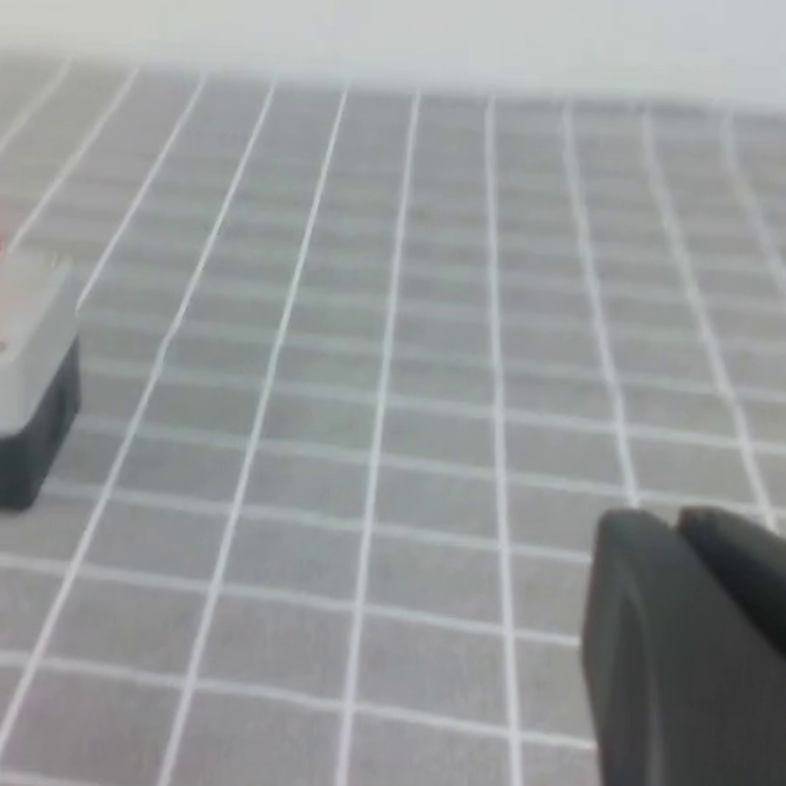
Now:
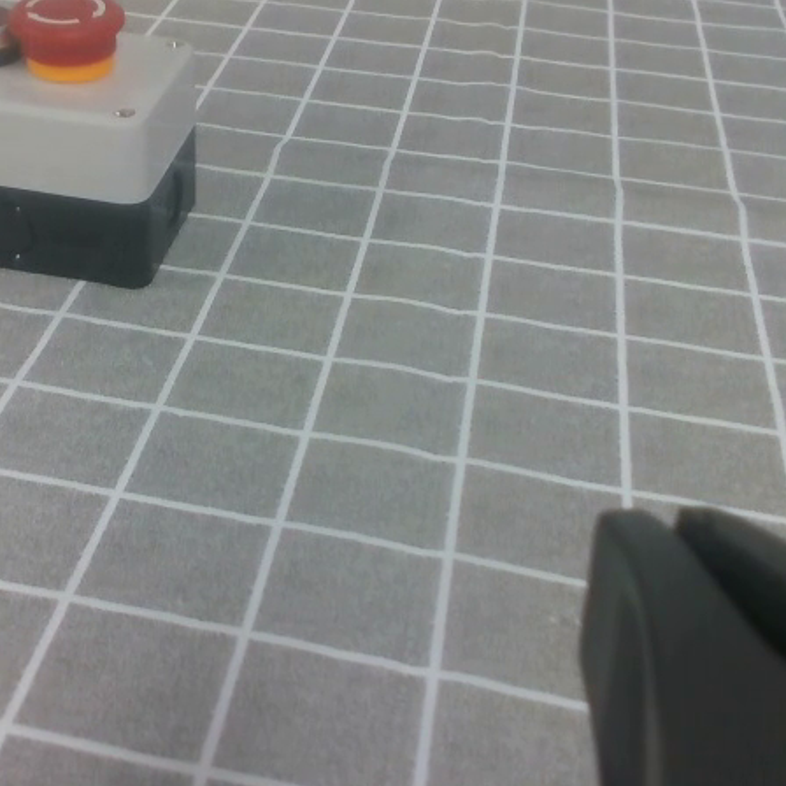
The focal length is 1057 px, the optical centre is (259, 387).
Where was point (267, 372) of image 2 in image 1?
[152, 608]
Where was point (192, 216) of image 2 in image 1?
[75, 426]
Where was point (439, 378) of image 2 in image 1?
[328, 605]
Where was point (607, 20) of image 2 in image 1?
[484, 187]
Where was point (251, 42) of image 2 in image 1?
[139, 220]
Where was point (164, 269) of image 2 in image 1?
[46, 488]
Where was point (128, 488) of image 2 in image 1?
[3, 764]
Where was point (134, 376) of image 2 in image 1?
[12, 621]
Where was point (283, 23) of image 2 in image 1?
[170, 198]
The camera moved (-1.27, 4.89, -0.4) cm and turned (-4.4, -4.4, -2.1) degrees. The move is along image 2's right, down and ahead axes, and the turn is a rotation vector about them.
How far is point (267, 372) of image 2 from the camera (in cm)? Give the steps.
Same point in image 1: (152, 608)
Lens distortion: small
Corrected for the turn = (152, 608) rotated by (4.4, 4.4, 2.1) degrees = (228, 521)
Disparity in y = 521 - 372 = 149 px
Pixels from centre = 521 - 387 = 134 px
Depth = (focal length × move down - pixels from centre × move ahead) / disparity = (1057 × 4.89 - 134 × (-0.4)) / 149 = (5168.73 - (-53.6)) / 149 = 5222.33 / 149 = 35.0 cm
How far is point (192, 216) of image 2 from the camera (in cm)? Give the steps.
Same point in image 1: (75, 426)
Lens distortion: small
Corrected for the turn = (75, 426) rotated by (4.4, 4.4, 2.1) degrees = (158, 340)
Disparity in y = 340 - 216 = 124 px
Pixels from centre = 340 - 387 = -47 px
Depth = (focal length × move down - pixels from centre × move ahead) / disparity = (1057 × 4.89 - (-47) × (-0.4)) / 124 = (5168.73 - 18.8) / 124 = 5149.93 / 124 = 41.5 cm
